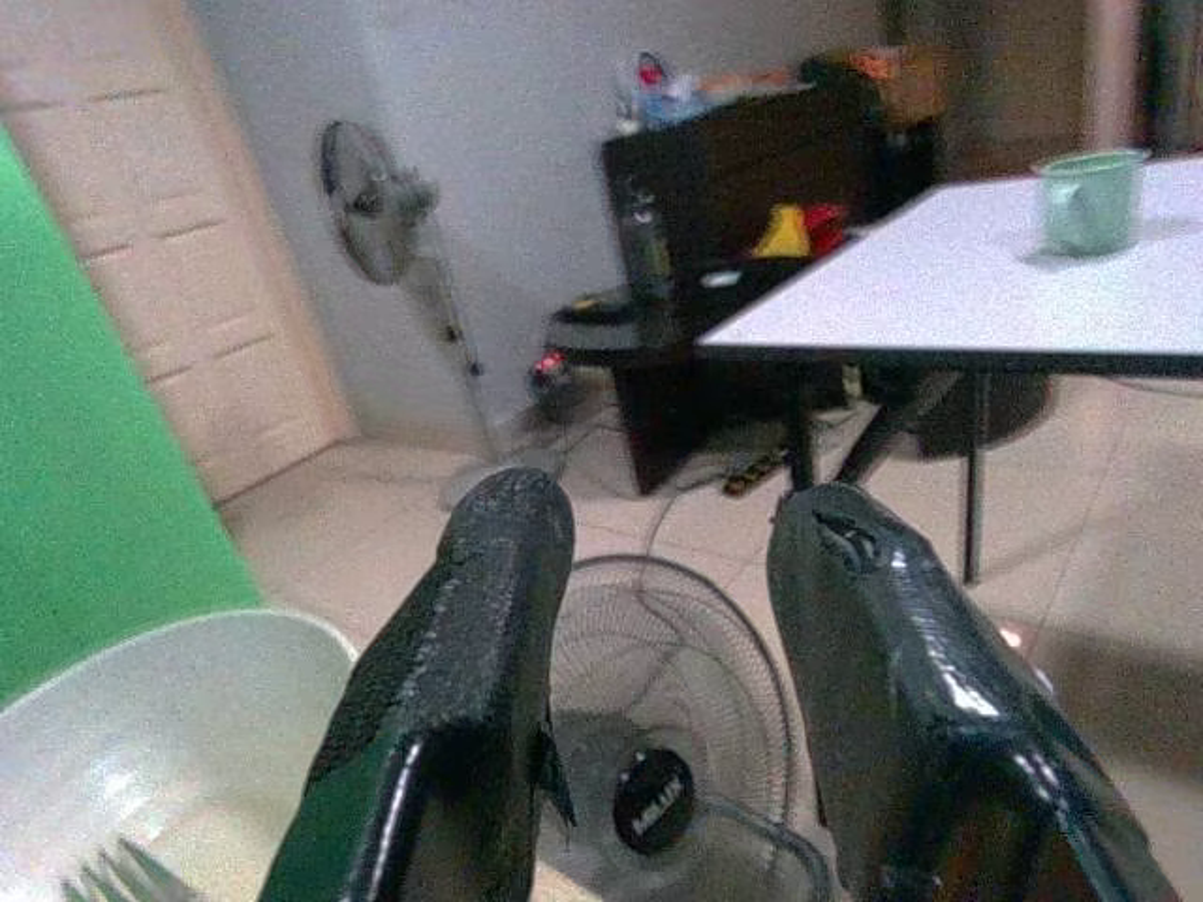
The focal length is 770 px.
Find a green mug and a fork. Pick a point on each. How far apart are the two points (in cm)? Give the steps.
Green mug: at (1087, 188), depth ≈ 67.2 cm
Fork: at (132, 874), depth ≈ 25.4 cm
Gap across the image ≈ 68.9 cm
Depth gap = 67.2 − 25.4 = 41.8 cm
Straight-line distance = √(gap across the image² + depth gap²) = √(68.9² + 41.8²) = 80.6 cm
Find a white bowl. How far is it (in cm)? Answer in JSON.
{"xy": [173, 743], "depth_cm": 28.0}
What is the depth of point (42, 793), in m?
0.259
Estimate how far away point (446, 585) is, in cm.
7.0
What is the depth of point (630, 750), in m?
0.736
